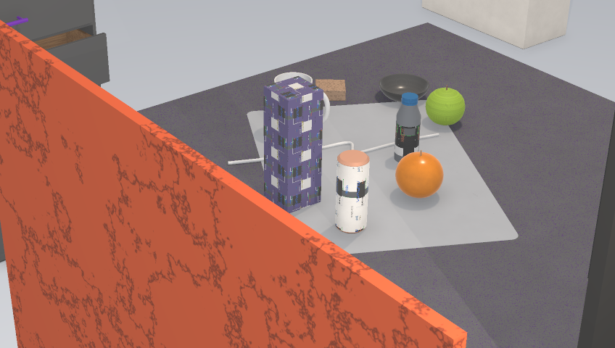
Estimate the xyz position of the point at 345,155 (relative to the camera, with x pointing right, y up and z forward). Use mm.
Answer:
(62, 30, 1836)

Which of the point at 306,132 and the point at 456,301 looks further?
the point at 306,132

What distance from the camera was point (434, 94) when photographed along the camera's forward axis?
221.0 cm

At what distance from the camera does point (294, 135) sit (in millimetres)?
1865

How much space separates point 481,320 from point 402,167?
374mm

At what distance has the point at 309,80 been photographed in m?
2.167

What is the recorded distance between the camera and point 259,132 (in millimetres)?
2199

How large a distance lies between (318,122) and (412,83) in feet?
1.753

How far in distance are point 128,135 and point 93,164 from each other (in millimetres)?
152

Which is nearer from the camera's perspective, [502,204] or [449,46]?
[502,204]

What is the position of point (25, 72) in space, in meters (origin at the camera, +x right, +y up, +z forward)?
(-0.465, 0.167, 1.864)

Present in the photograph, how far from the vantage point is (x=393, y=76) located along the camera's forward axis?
7.787 feet

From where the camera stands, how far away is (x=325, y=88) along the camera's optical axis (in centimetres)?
232.7

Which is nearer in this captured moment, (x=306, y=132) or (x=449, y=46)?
(x=306, y=132)

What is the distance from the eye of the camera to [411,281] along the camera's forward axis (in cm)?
176.0

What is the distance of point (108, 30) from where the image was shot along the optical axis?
4894 millimetres

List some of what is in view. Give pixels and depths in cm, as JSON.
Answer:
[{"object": "bottle", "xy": [407, 127], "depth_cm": 205.8}, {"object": "can", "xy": [352, 191], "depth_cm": 183.6}]

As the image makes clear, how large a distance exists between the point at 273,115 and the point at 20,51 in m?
0.427
